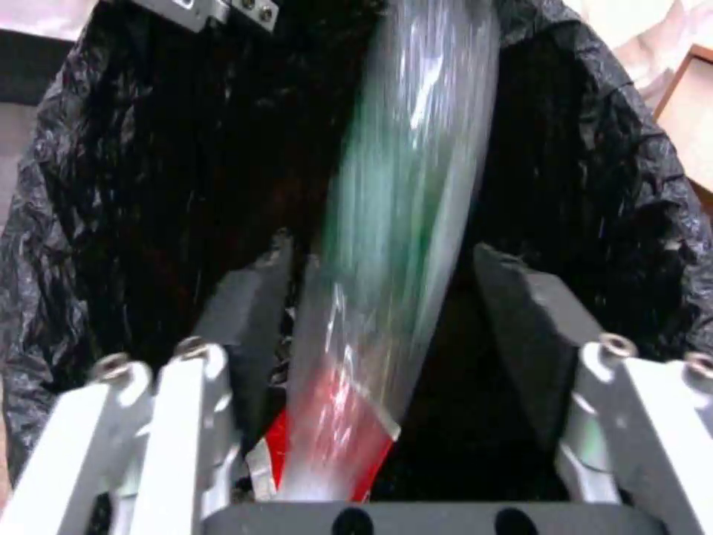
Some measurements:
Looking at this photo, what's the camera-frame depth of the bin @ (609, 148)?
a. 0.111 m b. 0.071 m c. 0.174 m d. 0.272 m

c.

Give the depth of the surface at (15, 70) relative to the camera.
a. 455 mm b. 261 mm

a.

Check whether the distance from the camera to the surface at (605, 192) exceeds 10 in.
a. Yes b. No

b.

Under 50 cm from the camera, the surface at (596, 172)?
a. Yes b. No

a.

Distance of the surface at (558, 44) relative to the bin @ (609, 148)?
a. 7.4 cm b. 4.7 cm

b.

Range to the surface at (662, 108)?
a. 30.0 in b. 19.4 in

a.

